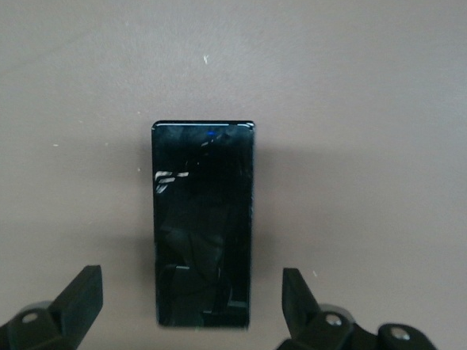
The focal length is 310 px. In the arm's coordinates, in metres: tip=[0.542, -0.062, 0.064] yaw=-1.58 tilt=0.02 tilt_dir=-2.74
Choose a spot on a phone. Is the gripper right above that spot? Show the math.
Phone: at (203, 158)
Going straight down, the gripper lands at: (198, 241)
Offset right in the image ~ 0.004 m
Offset up in the image ~ 0.056 m
Image right, in the arm's axes = (cos(yaw), sin(yaw)) = (cos(-1.58), sin(-1.58)) = (-0.009, -1.000)
Image up, in the arm's axes = (-sin(yaw), cos(yaw)) = (1.000, -0.009)
Move = offset right * image right + offset up * image up = 0.004 * (-0.009, -1.000) + 0.056 * (1.000, -0.009) = (0.056, -0.005) m
Goal = tip + move = (0.542, -0.062) + (0.056, -0.005) = (0.598, -0.067) m
Distance to move = sqrt(0.056**2 + (-0.005)**2) = 0.056 m
Lined up (within 0.02 m)? 0.056 >= 0.02, so no
